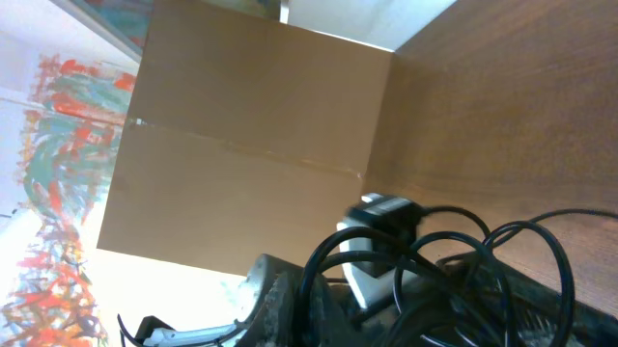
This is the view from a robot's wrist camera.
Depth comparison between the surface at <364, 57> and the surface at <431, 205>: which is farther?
surface at <364, 57>
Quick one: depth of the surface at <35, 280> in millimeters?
1924
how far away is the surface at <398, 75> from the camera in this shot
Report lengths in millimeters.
915
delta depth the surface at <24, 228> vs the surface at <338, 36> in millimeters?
958
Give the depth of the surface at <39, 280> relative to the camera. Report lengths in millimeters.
1925
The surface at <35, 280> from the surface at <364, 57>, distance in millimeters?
2324
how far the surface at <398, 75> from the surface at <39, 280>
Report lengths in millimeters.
2374
